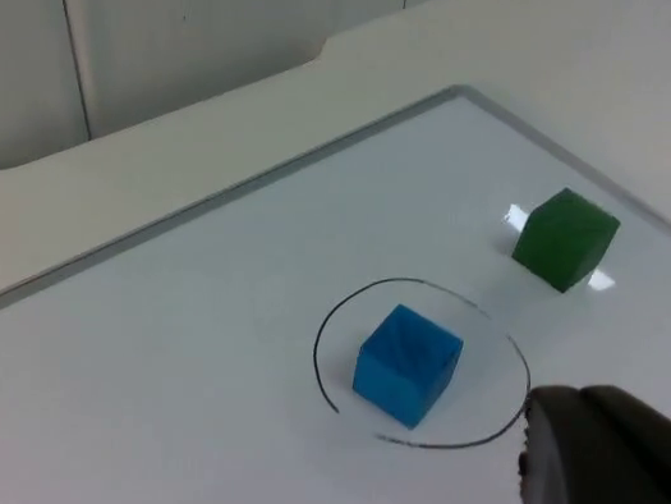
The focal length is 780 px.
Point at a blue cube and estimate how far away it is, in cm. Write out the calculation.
Position in the image: (408, 365)
Opposite edges: (376, 406), (433, 322)
Size in the image = √((433 - 376)² + (406 - 322)²) = 102 px
Physical size ≈ 6.7 cm
Depth = focal length · physical size / size in the image = 780 · 6.7 / 102 = 51.2 cm
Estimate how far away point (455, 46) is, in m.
0.862
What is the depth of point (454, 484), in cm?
49.3
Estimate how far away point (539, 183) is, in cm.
69.7
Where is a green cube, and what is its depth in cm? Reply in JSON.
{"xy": [565, 239], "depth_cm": 58.2}
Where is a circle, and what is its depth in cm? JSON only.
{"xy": [318, 349], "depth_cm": 56.0}
